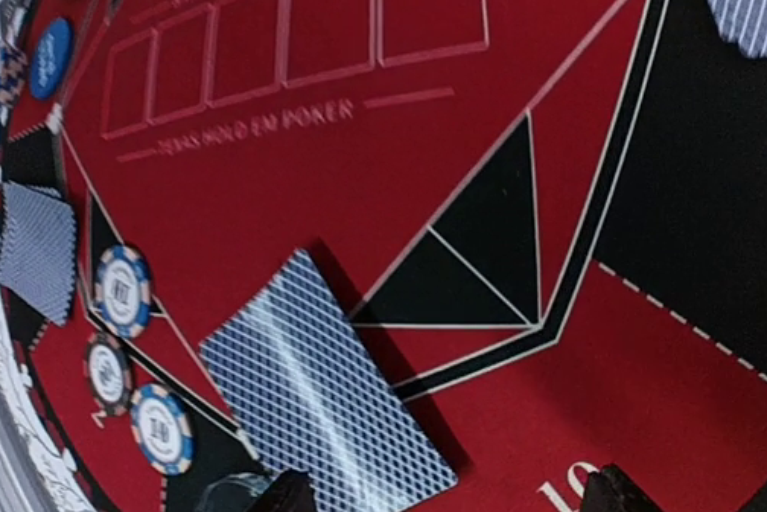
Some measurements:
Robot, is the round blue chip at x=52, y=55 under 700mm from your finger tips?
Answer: yep
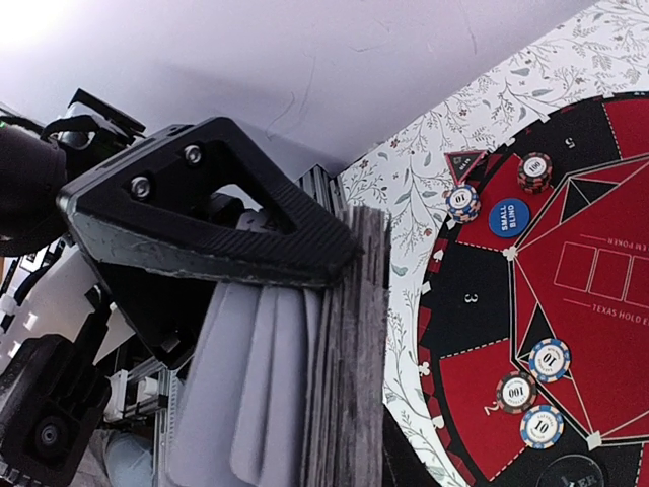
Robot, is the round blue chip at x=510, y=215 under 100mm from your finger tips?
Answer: nope
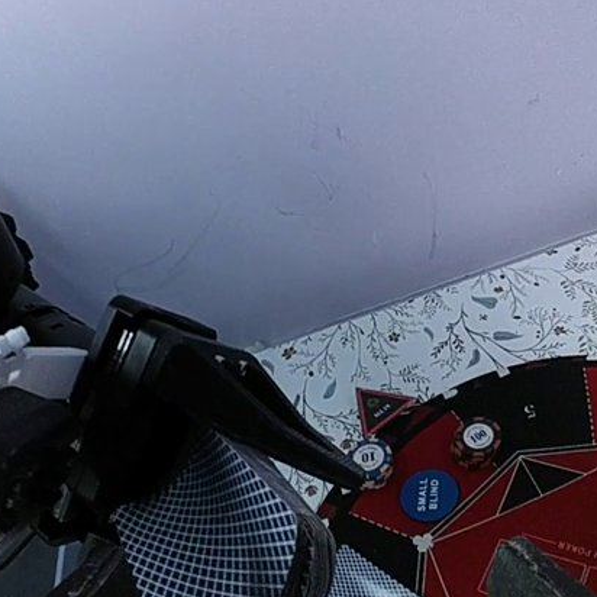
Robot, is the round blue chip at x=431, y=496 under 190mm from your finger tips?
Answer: nope
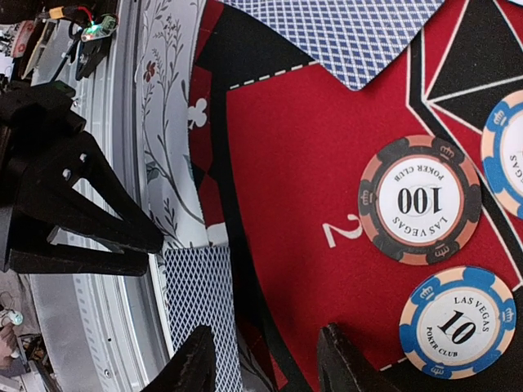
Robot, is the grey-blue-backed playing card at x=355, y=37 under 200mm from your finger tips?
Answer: yep
